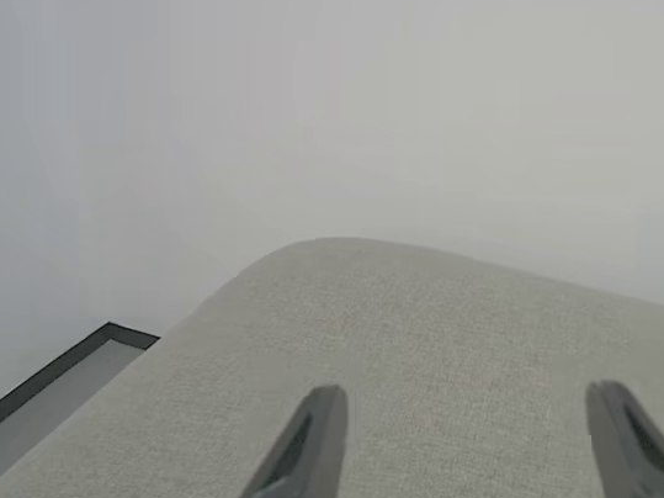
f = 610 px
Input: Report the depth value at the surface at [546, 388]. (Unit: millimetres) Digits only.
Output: 340
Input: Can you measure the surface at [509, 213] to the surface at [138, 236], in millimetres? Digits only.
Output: 487
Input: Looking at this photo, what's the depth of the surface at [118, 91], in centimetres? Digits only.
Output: 77.4
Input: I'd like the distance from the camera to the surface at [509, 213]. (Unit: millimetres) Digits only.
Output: 637
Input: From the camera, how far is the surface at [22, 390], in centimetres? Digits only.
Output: 87.2
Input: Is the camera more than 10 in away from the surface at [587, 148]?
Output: Yes
